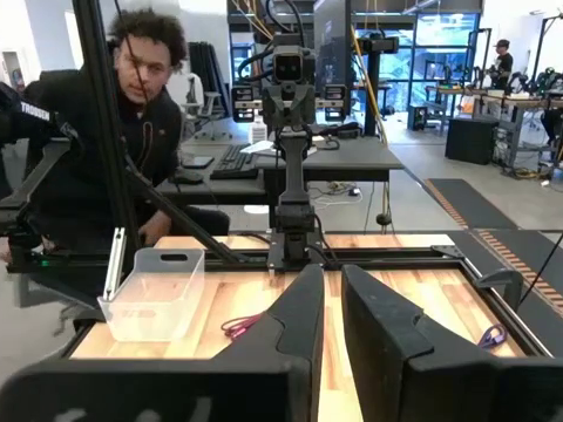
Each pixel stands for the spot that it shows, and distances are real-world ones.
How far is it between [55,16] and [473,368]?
5794mm

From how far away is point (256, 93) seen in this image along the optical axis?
65.2cm

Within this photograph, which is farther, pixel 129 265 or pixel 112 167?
pixel 129 265

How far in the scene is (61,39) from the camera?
471.1cm

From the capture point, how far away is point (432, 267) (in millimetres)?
838

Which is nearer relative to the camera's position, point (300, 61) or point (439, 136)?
point (300, 61)

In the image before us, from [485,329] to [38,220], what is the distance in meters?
0.948

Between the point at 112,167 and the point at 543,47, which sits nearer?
the point at 112,167

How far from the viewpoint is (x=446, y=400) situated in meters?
0.051

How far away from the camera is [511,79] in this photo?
4.476m

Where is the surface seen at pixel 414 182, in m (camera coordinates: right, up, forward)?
(1.506, 0.323, 4.222)

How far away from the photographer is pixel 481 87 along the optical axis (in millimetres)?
4746

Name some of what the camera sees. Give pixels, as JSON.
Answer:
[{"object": "person", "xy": [138, 129]}]

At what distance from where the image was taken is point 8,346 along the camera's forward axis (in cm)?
185.2

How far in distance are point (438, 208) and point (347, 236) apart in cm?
279.1

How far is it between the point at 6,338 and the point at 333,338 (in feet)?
6.423

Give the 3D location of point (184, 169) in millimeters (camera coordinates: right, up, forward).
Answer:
(-330, 143, 1329)

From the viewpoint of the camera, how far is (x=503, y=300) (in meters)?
0.693
